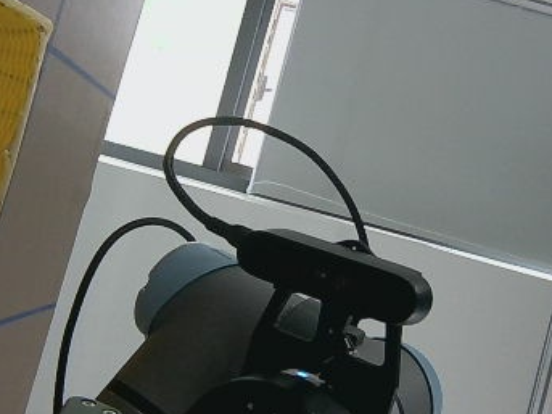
Query: How far off is the spot at column 61, row 207 from whoever took this picture? In centimetres, please. Roughly is fine. Number only.
Result: 126
Query: How far away from the viewer does the spot at column 451, row 145 sit? In centimetres, please. Roughly is fine. Number only.
Result: 258
Query: Is the spot at column 277, row 289 nearer the camera than the spot at column 341, row 58, or is it the reverse?
Result: spot at column 277, row 289
Query: Find the depth of the spot at column 232, row 261. In centimetres, please. Roughly is fine. Number only.
Result: 50
Query: Find the depth of the spot at column 5, row 208. In centimetres, please. Roughly is fine. Number only.
Result: 102
Query: what is distance between the spot at column 362, row 268 and the spot at column 5, row 208
In centimetres, please. Roughly is fine. Number only.
Result: 80
Query: How far back from the lens is the spot at column 362, row 268? In centimetres, please. Roughly is fine. Number only.
Result: 33
